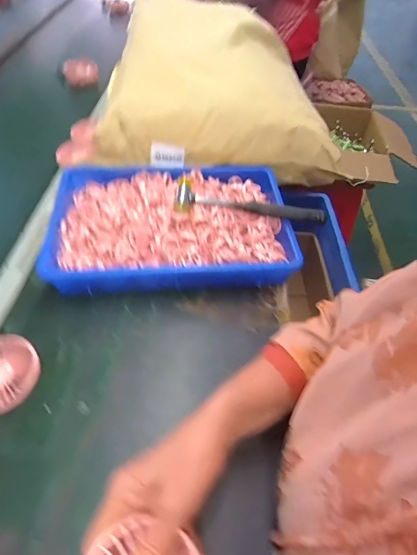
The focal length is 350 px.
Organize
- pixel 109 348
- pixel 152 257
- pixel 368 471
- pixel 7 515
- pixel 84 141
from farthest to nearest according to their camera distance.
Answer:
pixel 84 141
pixel 152 257
pixel 109 348
pixel 7 515
pixel 368 471

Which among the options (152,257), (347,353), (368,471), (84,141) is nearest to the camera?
(368,471)

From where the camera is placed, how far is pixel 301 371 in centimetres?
34.6

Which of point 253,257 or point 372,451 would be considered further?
point 253,257

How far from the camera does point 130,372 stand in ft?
1.499

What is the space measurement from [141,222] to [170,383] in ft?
0.776

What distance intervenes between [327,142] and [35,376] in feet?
1.970

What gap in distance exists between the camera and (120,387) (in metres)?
0.443

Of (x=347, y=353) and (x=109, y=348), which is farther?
(x=109, y=348)

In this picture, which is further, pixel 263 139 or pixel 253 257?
pixel 263 139

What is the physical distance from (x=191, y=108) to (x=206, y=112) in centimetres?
2.7

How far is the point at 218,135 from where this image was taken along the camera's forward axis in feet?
2.089

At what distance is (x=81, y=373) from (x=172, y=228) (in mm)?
235

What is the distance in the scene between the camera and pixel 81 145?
75.3 cm

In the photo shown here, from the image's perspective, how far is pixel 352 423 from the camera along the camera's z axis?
245 millimetres

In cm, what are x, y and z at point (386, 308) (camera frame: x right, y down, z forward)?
(13.2, 2.2, 25.6)

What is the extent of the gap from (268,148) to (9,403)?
564 millimetres

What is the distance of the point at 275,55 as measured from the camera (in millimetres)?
796

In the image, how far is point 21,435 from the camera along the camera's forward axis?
40.3 cm

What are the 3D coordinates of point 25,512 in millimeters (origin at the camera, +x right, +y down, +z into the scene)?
(-178, 229, 361)

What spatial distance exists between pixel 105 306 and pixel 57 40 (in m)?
1.804

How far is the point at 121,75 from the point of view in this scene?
639mm

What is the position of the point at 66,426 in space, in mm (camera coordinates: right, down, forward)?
(-159, 167, 412)
